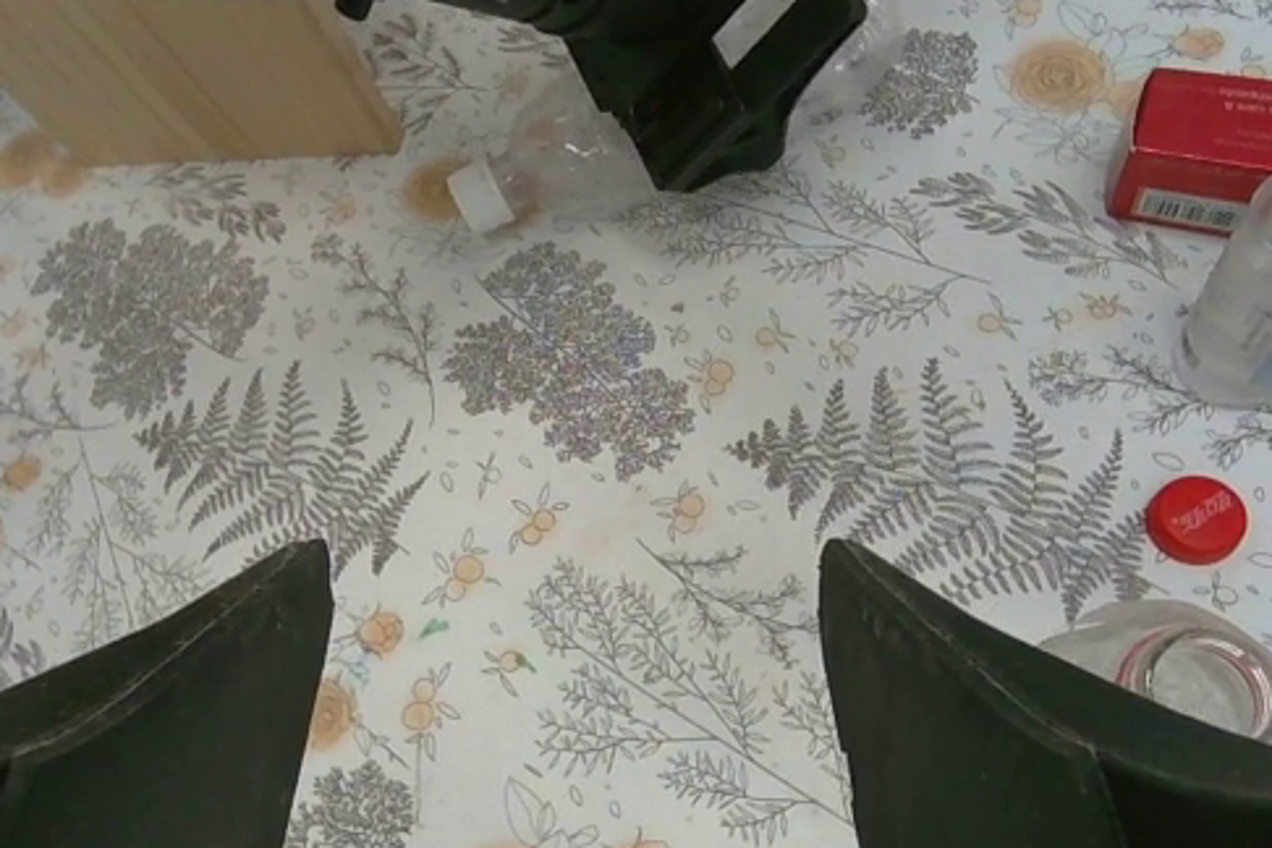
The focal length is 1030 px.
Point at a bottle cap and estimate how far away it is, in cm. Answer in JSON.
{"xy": [480, 197], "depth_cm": 47.9}
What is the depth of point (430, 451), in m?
0.448
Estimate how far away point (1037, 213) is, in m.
0.421
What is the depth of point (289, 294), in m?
0.505
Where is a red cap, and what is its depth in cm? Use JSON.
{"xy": [1194, 519], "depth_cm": 34.7}
